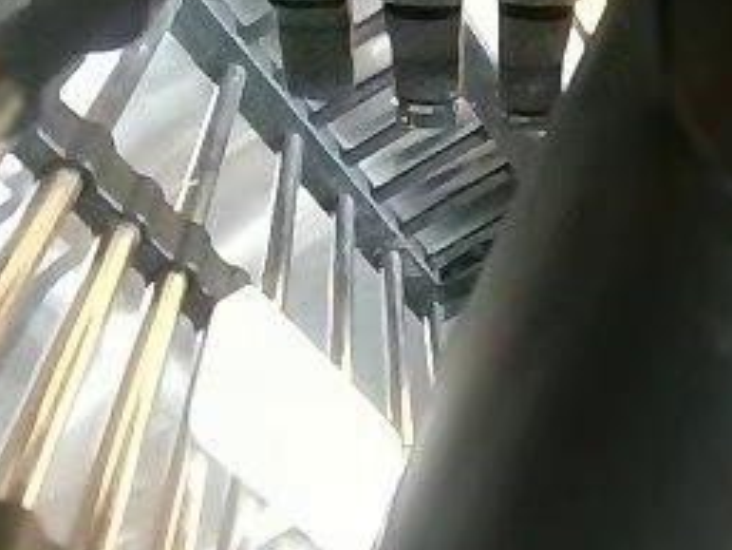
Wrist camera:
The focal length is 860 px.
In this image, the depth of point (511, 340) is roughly 68 millimetres.
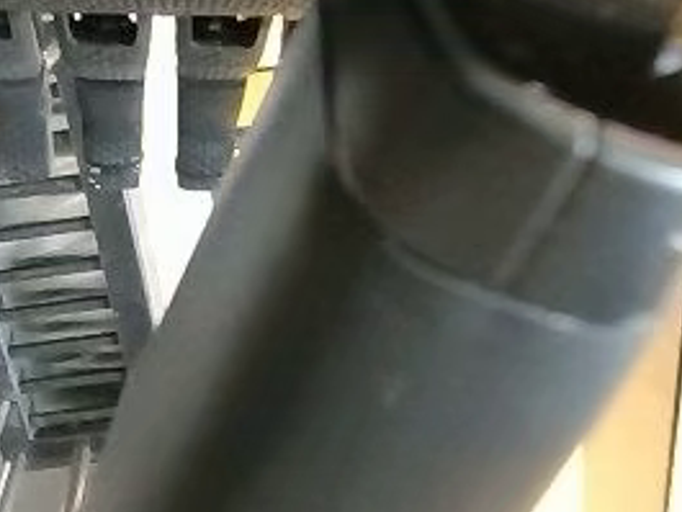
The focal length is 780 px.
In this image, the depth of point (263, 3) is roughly 85 millimetres.
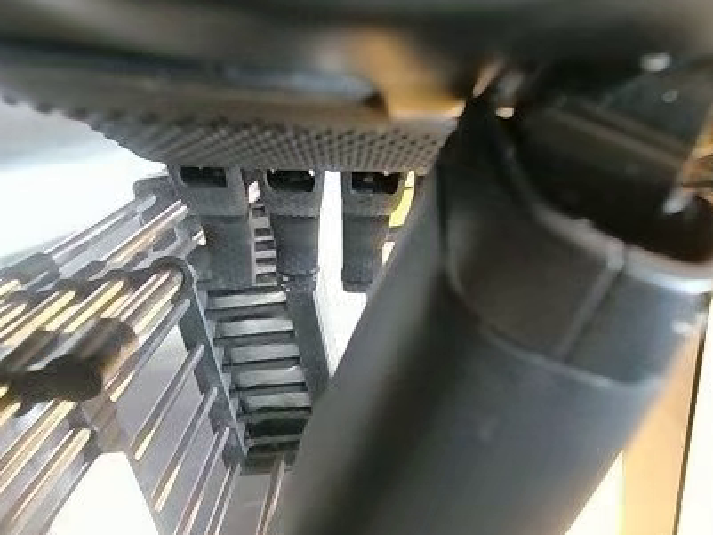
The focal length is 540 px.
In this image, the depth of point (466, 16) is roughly 48 millimetres.
